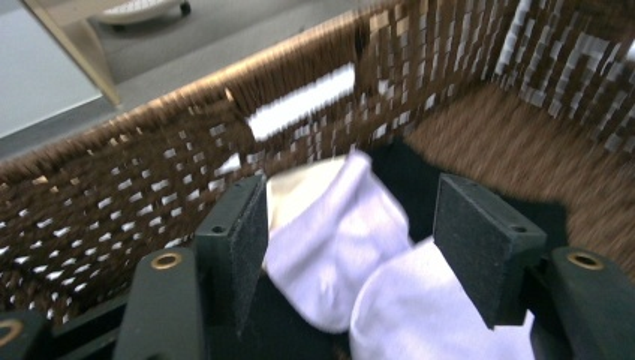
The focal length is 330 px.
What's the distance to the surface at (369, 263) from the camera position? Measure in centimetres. about 17.5cm
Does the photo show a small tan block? no
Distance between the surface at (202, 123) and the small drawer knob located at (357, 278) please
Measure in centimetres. can't see any small drawer knob
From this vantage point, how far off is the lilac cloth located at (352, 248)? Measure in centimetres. about 17.6cm
